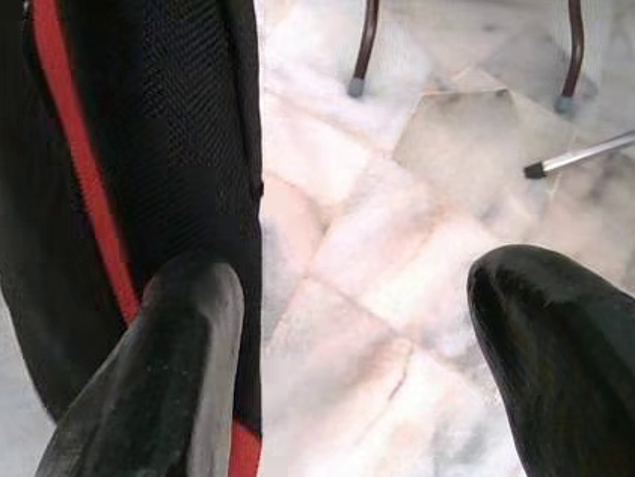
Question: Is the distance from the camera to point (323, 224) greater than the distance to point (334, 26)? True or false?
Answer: False

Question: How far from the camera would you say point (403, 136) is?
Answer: 1.063 m

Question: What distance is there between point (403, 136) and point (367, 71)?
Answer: 0.135 m

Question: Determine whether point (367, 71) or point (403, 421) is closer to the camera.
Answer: Point (403, 421)

